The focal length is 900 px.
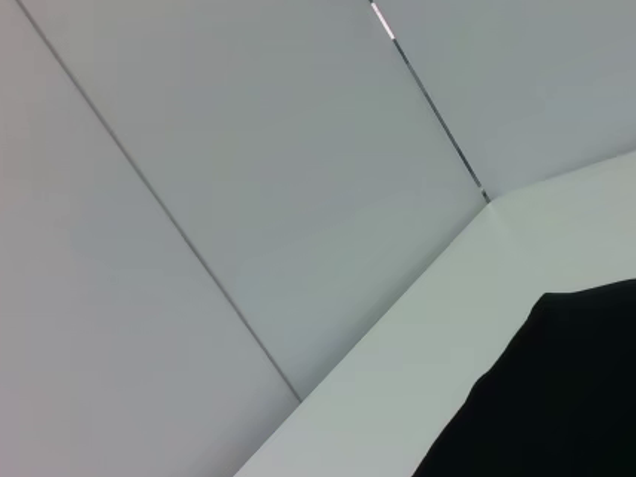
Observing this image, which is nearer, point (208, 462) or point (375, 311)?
point (208, 462)

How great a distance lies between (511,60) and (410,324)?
340 mm

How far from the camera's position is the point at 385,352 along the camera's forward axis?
0.95m

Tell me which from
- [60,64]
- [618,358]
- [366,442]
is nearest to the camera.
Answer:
[618,358]

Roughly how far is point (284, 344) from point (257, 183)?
182mm

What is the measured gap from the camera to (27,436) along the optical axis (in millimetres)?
843

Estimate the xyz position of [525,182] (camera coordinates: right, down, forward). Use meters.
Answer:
(0.266, -0.073, 1.146)

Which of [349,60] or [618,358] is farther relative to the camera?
[349,60]

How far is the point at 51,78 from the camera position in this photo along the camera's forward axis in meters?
0.90

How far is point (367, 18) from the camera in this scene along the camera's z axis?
1119mm

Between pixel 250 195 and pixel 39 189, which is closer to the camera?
pixel 39 189

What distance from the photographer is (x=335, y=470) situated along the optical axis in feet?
2.55

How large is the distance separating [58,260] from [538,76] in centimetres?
57.3

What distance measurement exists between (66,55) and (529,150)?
21.88 inches

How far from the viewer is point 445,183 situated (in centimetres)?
116.6

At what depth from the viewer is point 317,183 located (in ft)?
3.46

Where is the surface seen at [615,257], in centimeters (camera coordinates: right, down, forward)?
(27.0, 1.7, 80.7)

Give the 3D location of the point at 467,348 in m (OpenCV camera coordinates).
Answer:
(0.139, 0.103, 0.831)

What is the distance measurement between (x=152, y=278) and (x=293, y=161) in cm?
22.2

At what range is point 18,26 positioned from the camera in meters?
0.88

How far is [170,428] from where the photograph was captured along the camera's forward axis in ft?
3.02

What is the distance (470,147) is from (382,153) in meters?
0.13

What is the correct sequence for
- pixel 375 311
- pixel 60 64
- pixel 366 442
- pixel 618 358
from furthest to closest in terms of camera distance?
1. pixel 375 311
2. pixel 60 64
3. pixel 366 442
4. pixel 618 358
